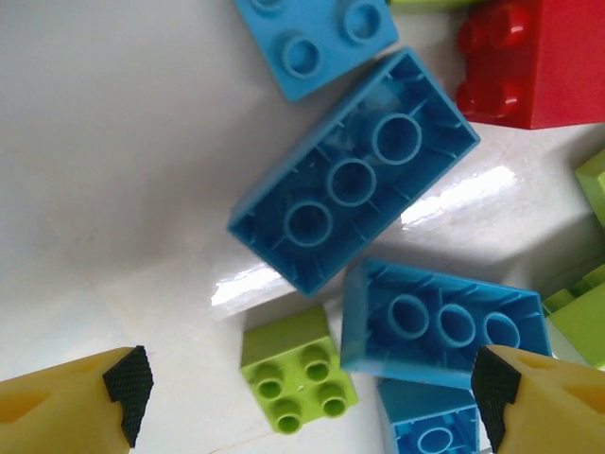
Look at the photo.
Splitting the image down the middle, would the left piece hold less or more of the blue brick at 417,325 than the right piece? Less
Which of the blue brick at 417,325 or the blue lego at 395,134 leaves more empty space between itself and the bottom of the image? The blue lego
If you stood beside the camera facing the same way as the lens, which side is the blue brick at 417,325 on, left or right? Right
